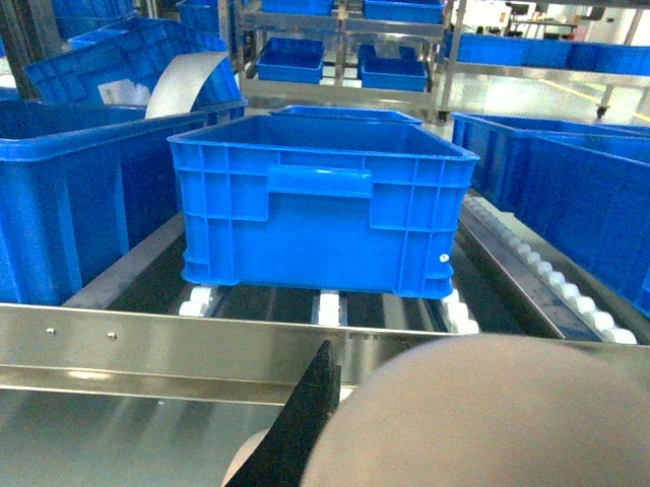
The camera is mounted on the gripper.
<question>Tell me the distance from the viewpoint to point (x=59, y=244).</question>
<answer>37.8 cm</answer>
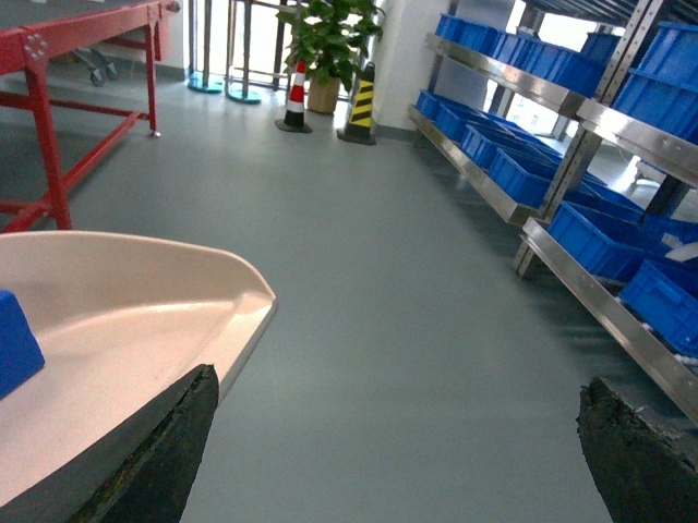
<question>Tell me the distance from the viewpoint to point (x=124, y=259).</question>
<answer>27.2 cm</answer>
